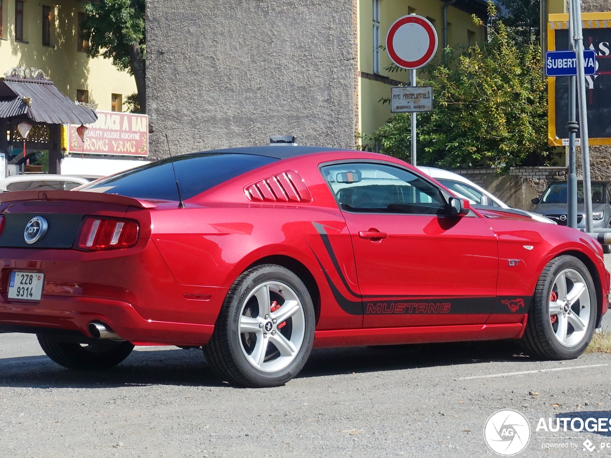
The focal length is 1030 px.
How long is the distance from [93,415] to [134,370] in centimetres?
172

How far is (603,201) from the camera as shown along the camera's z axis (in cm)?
2526

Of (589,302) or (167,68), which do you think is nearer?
(589,302)

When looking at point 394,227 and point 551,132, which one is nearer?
point 394,227

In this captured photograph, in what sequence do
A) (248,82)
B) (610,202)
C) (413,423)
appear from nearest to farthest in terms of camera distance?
(413,423) < (610,202) < (248,82)

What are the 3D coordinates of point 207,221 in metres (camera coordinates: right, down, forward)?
(-0.55, -0.04, 5.76)

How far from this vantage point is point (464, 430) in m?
4.85

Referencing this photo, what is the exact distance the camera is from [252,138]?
3034cm

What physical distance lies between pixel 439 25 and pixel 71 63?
21570mm

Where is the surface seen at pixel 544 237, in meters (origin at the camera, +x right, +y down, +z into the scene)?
(1.69, 0.06, 7.35)

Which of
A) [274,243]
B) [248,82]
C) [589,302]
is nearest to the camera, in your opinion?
[274,243]

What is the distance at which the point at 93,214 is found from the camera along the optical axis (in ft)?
18.8

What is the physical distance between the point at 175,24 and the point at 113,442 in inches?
1105

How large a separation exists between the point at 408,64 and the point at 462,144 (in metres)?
16.8

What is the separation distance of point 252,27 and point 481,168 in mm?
7943

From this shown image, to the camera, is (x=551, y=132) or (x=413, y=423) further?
(x=551, y=132)

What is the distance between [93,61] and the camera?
51291mm

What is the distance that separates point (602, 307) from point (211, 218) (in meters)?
3.43

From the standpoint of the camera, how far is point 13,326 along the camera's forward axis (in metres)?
5.94

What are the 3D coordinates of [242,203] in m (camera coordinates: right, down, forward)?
(-0.37, -0.15, 6.03)

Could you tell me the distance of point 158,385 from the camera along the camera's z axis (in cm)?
610

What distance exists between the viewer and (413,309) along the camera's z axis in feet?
21.9

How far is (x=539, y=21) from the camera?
3286 centimetres
